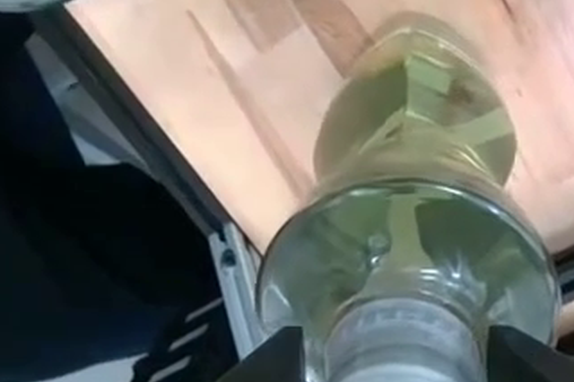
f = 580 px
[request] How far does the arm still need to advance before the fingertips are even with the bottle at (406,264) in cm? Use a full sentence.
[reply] The fingertips would come level with the bottle at (406,264) after a forward move of 1.9cm.
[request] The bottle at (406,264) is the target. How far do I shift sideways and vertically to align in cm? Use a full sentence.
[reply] Depth aside, aligning with the bottle at (406,264) needs a move of 0.0cm to the left and 1.2cm up.
